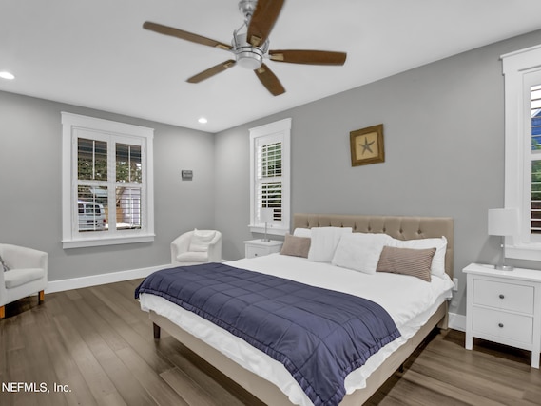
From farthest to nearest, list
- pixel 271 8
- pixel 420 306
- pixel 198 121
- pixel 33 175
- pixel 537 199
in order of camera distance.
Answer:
pixel 198 121
pixel 33 175
pixel 537 199
pixel 420 306
pixel 271 8

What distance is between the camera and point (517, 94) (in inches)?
106

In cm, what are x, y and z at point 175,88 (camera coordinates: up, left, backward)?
(147, 123, -380)

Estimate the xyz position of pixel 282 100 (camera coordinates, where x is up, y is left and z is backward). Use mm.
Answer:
(1499, -179, -4306)

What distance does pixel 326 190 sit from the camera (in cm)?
419

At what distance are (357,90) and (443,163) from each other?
4.69ft

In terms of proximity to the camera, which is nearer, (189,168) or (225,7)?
(225,7)

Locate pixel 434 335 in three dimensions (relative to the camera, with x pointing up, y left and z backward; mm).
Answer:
(-1308, -1618, -2936)

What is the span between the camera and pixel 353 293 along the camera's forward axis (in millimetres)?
2193

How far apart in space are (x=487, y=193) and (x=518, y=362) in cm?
146

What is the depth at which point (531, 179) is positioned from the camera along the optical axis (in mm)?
2682

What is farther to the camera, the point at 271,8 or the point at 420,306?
the point at 420,306

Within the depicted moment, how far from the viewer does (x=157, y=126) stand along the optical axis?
5.31m

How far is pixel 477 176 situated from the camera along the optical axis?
293 cm

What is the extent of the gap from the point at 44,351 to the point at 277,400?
7.42 feet

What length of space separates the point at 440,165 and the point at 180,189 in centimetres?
430

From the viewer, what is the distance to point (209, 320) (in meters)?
1.99

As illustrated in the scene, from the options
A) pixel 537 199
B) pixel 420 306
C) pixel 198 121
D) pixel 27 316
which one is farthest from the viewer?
pixel 198 121

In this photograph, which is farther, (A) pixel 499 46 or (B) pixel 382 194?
(B) pixel 382 194

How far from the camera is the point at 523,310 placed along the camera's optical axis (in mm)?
2387

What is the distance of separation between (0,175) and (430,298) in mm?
5174

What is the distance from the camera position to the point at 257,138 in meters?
5.24

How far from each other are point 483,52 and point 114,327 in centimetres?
462
